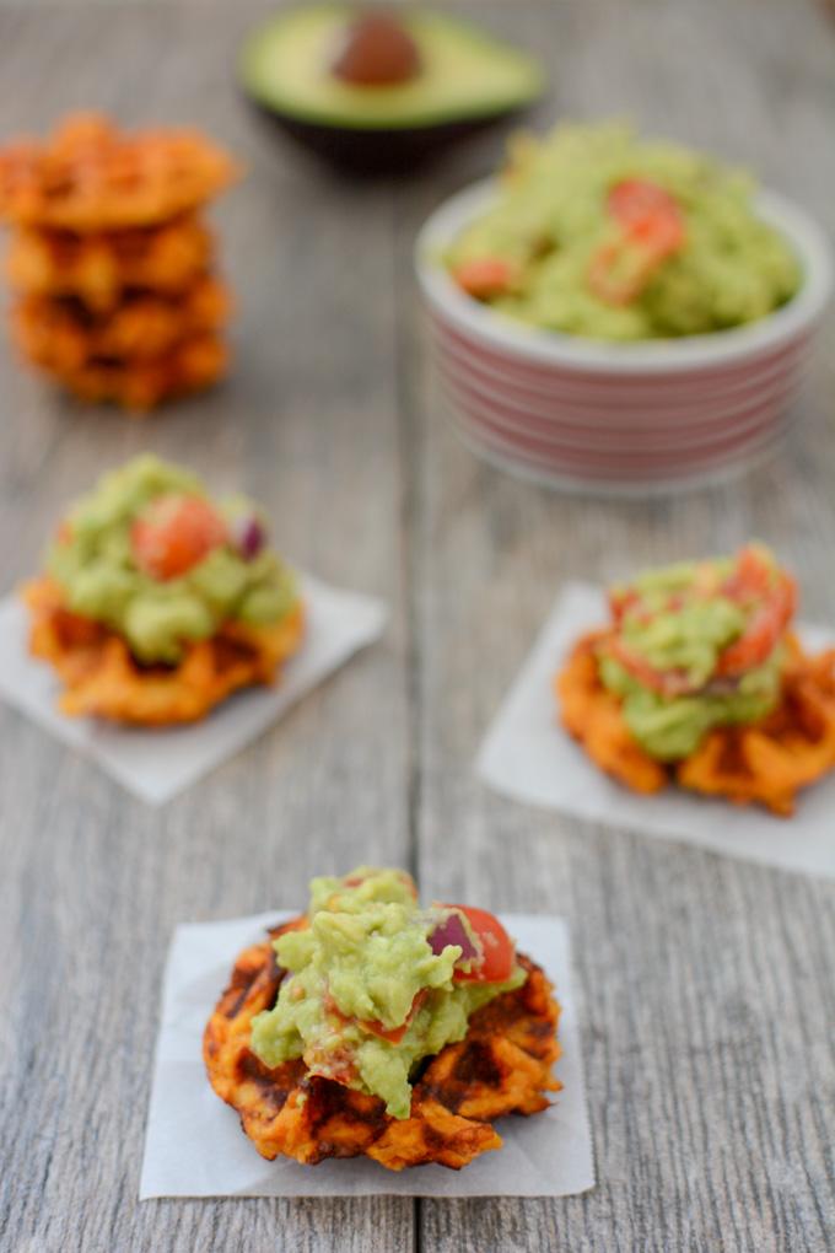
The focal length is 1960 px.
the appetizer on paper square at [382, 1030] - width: 6.1 centimetres
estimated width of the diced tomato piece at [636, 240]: 1.9 centimetres
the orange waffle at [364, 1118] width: 6.1 centimetres
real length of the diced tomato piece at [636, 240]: 3.0 centimetres
